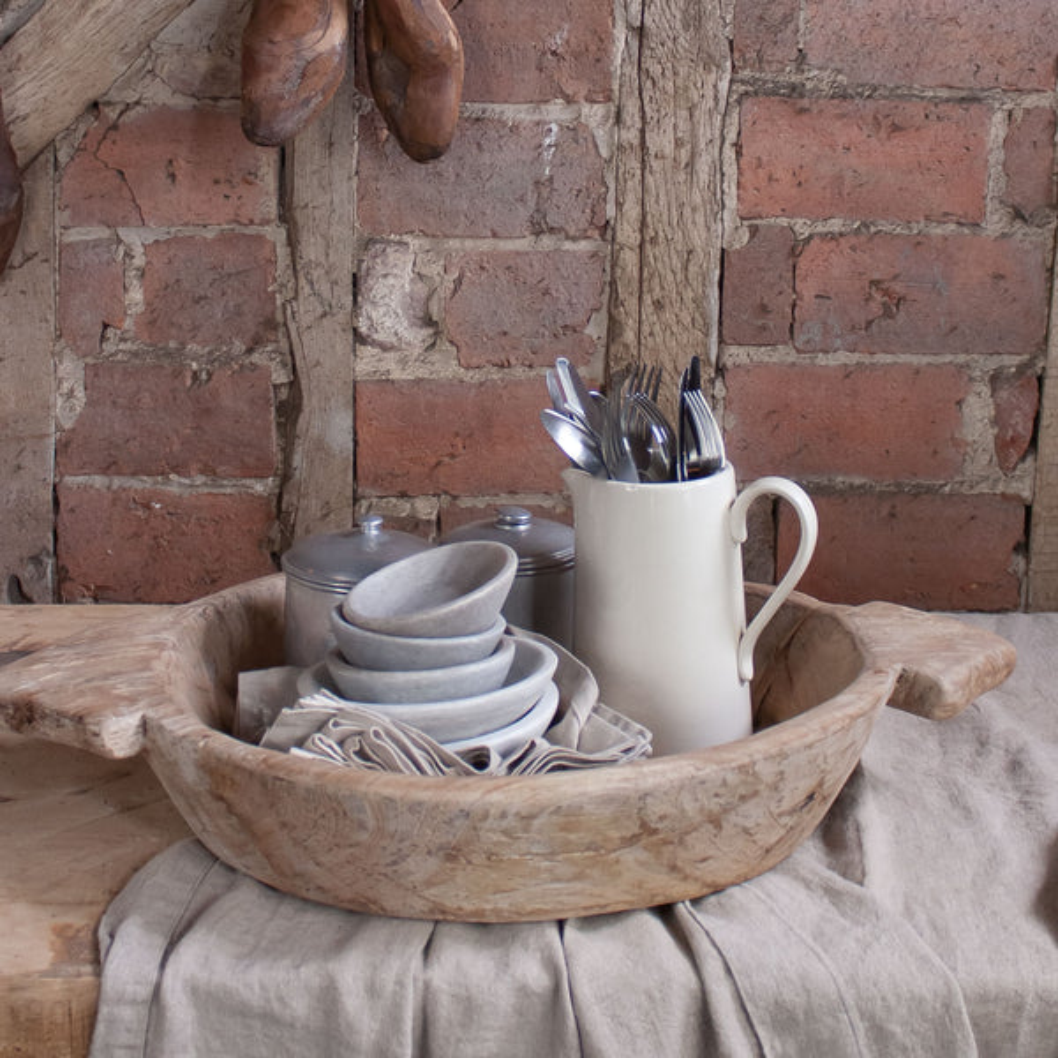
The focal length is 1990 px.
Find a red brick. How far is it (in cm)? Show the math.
Location: (921, 295)
Edges: (797, 295), (1046, 295)
Apparent span = 1046 - 797 = 249 px
Actual span: about 23.6 cm
Distance = focal length * actual span / apparent span = 1990 * 23.6 / 249 = 188.6 cm
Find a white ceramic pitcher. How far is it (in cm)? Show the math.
Location: (672, 598)
Edges: (669, 482), (679, 750)
Apparent span = sqrt((679 - 669)^2 + (750 - 482)^2) = 268 px
Actual span: about 19.5 cm
Distance = focal length * actual span / apparent span = 1990 * 19.5 / 268 = 144.8 cm
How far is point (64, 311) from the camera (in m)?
1.894
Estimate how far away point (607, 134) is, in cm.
185.7
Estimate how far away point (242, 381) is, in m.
1.907
